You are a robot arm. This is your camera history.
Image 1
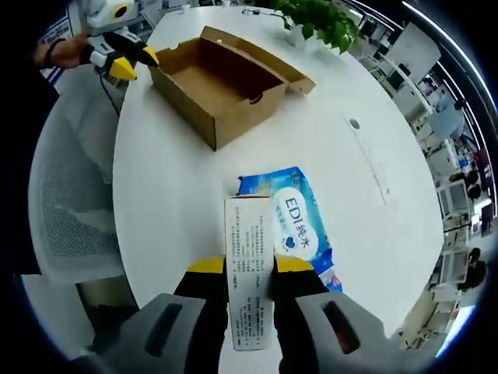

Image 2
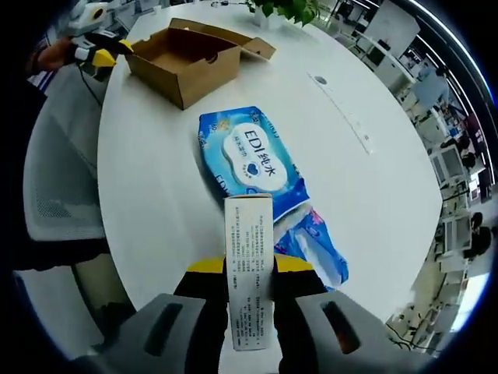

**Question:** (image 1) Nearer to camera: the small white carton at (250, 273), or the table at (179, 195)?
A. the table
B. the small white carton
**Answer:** B

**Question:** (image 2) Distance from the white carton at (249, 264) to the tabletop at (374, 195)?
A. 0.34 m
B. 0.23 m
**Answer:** A

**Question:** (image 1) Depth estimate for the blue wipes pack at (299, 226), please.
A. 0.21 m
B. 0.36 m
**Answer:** A

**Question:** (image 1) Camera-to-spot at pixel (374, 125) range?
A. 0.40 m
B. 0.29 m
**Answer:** A

